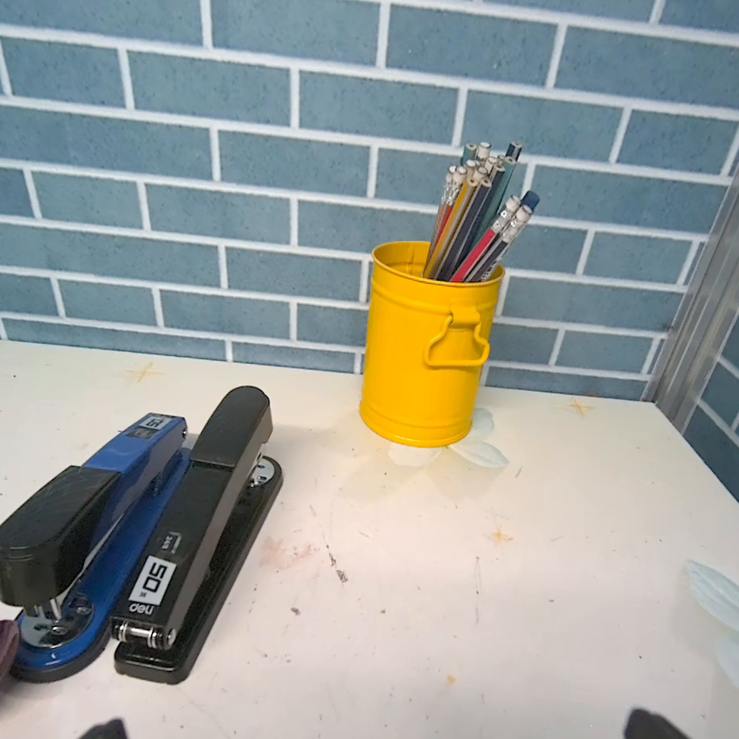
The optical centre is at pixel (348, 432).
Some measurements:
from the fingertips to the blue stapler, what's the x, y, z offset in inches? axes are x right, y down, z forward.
-4.8, 0.1, 6.6
